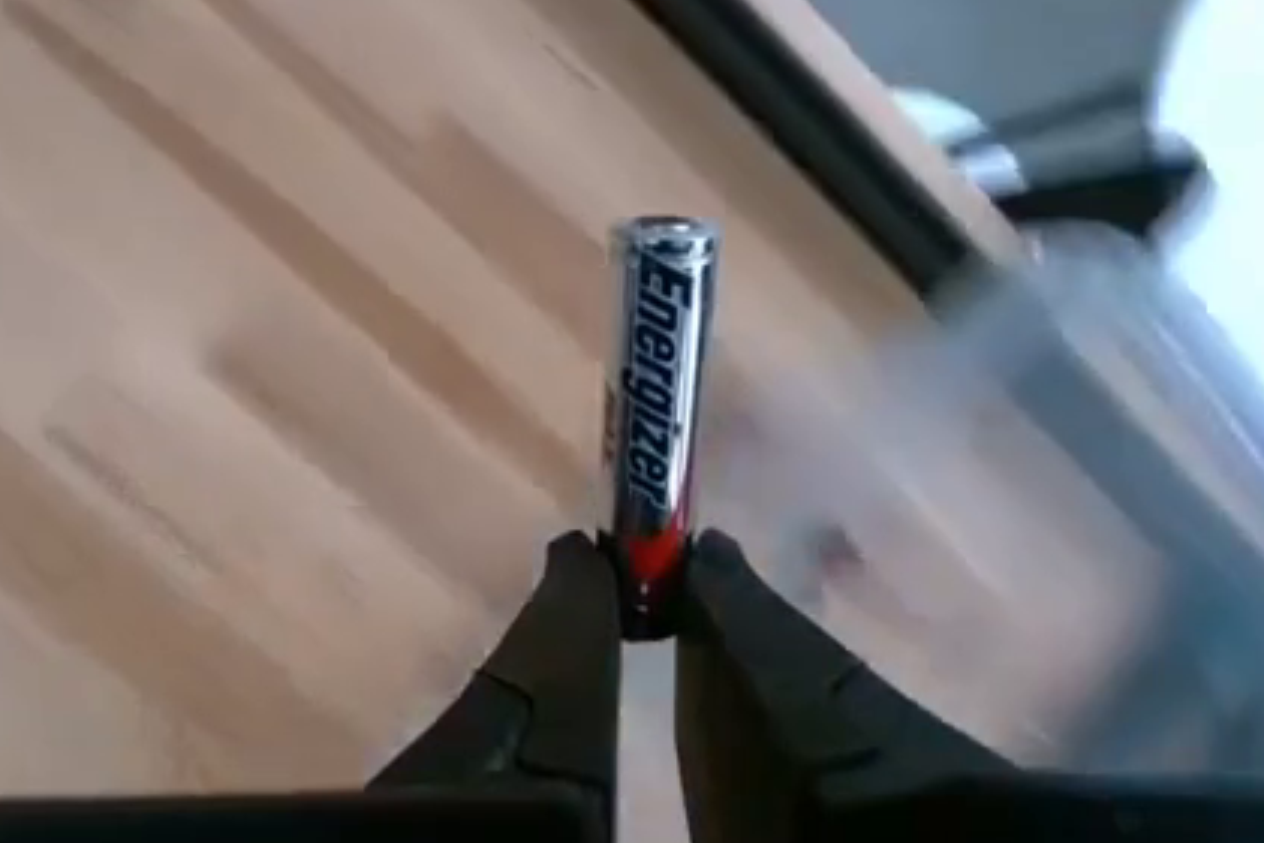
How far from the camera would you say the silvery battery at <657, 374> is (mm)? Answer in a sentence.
Along the camera's viewing axis, the silvery battery at <657, 374> is 94 mm out.
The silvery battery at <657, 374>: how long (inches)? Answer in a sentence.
The longest visible dimension of the silvery battery at <657, 374> is 1.6 in.
